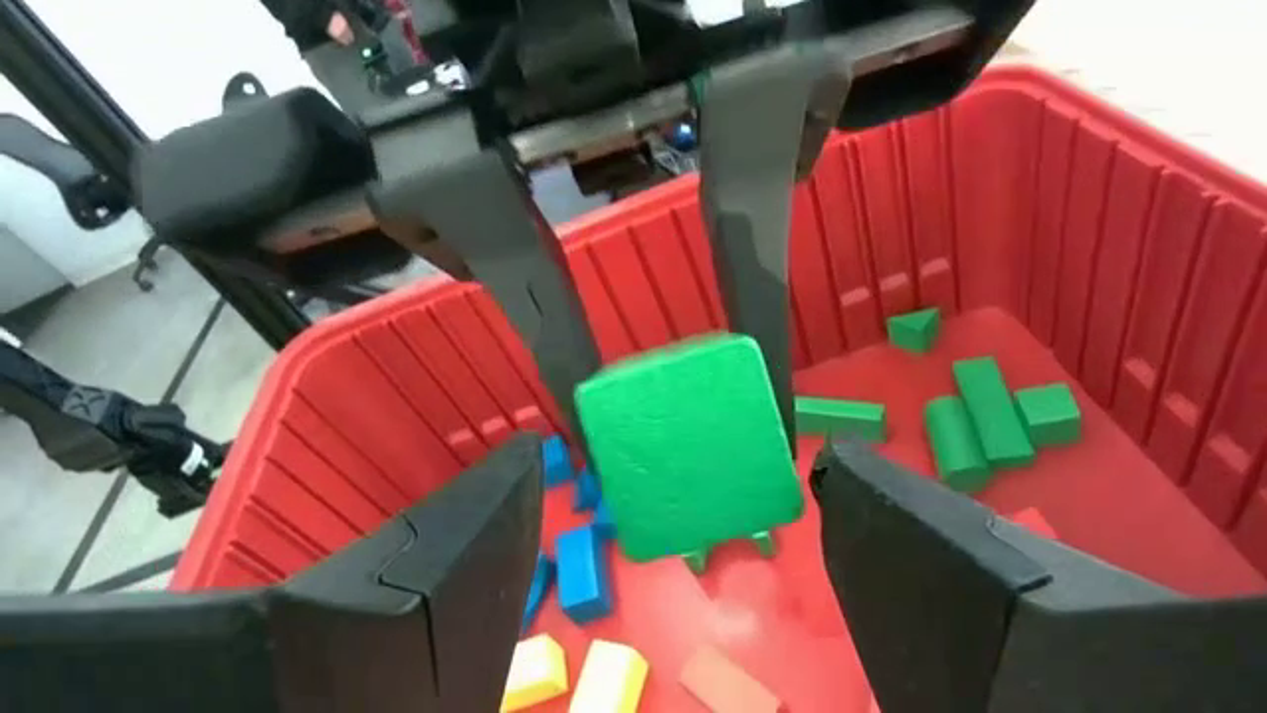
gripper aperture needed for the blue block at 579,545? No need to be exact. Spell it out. Four centimetres.
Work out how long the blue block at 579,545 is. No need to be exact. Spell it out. Six centimetres.
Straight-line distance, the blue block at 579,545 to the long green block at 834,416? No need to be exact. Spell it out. Twenty-one centimetres.
